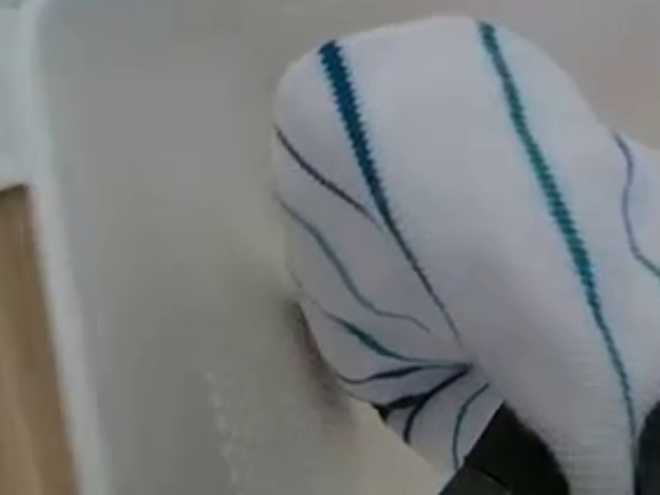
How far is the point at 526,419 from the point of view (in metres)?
0.079

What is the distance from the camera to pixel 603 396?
78mm

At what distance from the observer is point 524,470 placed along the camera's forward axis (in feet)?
0.229

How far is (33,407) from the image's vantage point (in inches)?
12.56

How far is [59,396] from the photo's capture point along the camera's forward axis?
31.9 cm

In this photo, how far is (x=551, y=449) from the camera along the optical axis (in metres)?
0.076

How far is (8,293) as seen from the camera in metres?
0.344

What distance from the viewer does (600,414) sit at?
7.9 cm
